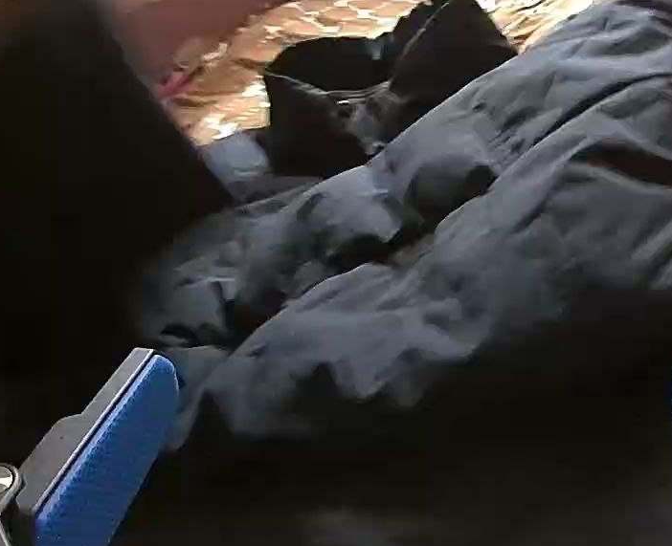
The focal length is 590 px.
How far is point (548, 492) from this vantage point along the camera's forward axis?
0.17 m

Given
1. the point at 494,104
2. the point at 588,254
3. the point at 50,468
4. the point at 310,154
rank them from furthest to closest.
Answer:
the point at 310,154 → the point at 494,104 → the point at 588,254 → the point at 50,468

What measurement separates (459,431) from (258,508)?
8.9 centimetres

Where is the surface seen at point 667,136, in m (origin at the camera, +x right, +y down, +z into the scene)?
(0.129, -0.051, 0.201)

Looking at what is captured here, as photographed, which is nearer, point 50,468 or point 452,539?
point 50,468

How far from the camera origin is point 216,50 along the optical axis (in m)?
1.05

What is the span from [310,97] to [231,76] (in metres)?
0.55

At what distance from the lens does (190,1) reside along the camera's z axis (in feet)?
4.43

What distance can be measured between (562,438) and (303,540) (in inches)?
3.96

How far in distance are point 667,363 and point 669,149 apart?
8.3 centimetres

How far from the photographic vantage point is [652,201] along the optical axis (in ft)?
0.61

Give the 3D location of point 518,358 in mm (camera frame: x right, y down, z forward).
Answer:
(59, 29, 188)

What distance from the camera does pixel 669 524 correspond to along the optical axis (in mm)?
143

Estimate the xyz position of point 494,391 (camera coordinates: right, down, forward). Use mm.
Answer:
(52, 41, 193)

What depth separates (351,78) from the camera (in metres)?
0.47

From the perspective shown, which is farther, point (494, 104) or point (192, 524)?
point (494, 104)

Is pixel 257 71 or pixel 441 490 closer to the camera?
pixel 441 490

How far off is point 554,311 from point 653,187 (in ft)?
0.20

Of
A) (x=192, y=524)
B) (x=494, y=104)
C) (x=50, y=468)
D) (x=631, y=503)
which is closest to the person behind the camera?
(x=50, y=468)

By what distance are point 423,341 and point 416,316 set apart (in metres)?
0.01

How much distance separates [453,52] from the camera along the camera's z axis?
38.7cm

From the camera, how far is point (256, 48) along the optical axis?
953mm

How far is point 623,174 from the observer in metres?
0.20
